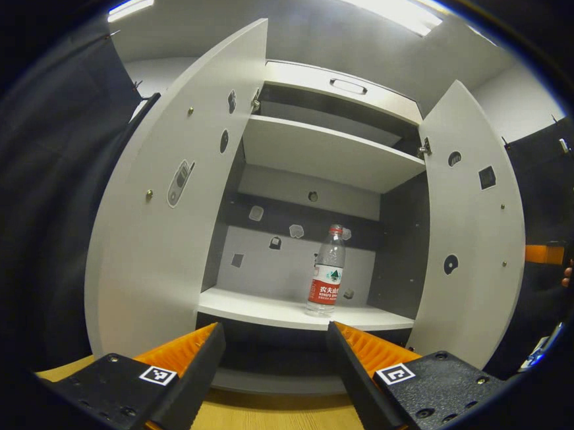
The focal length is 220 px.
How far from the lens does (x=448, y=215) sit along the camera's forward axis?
0.357 m

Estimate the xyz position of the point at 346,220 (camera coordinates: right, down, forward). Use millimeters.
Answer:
(202, 19, 695)

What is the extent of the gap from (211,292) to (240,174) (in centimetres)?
41.4

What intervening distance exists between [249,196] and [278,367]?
60.4 centimetres

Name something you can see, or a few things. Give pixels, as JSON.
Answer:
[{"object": "small square black-and-white marker", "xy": [157, 375]}]

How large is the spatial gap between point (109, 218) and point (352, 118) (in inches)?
25.90

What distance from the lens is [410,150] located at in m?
0.542

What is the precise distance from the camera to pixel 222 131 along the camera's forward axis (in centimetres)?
28.7

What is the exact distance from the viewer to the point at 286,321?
1.235ft

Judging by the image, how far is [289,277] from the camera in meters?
0.650

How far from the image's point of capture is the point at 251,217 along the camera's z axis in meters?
0.667

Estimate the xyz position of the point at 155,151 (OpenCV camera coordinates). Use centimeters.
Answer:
(-10.2, -5.9, 13.5)

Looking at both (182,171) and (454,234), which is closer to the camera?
(182,171)

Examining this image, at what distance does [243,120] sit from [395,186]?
516 millimetres

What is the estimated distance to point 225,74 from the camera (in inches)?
8.40

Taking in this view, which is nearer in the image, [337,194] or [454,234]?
[454,234]

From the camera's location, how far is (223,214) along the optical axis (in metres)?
0.517

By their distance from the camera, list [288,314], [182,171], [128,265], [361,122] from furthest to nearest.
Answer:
1. [361,122]
2. [288,314]
3. [182,171]
4. [128,265]
